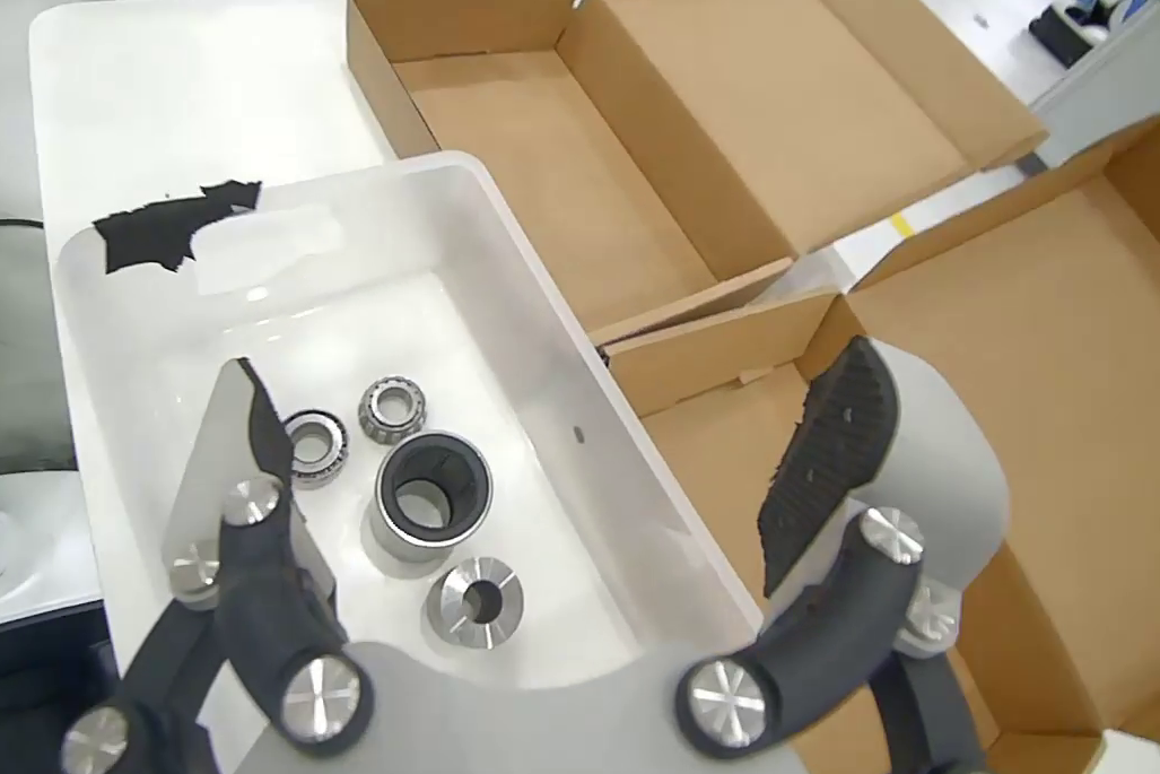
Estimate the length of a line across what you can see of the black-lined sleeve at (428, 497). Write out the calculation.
Real size ≈ 4.9 cm
Edges: (397, 447), (457, 543)
Apparent size = √((457 − 397)² + (543 − 447)²) = 113 px
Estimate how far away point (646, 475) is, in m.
0.247
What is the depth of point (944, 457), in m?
0.079
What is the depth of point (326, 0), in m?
0.454
